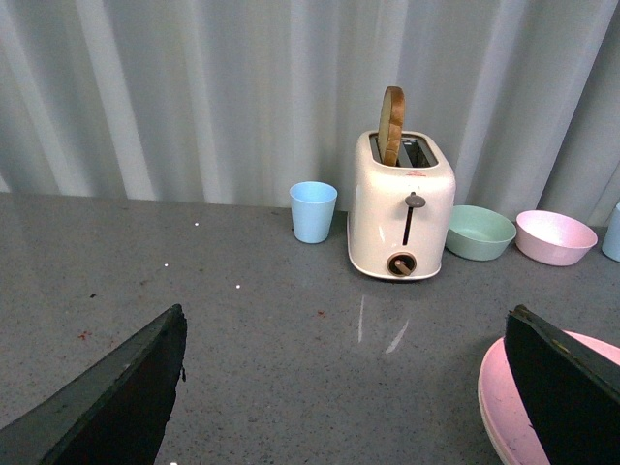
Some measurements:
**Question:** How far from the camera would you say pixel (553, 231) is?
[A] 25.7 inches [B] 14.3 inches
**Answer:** A

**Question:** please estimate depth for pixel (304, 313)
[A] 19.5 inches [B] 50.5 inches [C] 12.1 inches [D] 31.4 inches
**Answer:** A

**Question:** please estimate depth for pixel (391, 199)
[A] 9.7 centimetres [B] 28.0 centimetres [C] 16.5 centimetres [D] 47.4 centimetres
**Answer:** D

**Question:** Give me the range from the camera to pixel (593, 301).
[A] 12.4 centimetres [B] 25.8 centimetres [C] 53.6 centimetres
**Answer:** C

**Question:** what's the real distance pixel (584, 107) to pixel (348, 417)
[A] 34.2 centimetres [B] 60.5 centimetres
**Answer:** B

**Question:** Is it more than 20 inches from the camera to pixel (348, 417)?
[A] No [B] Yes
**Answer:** A

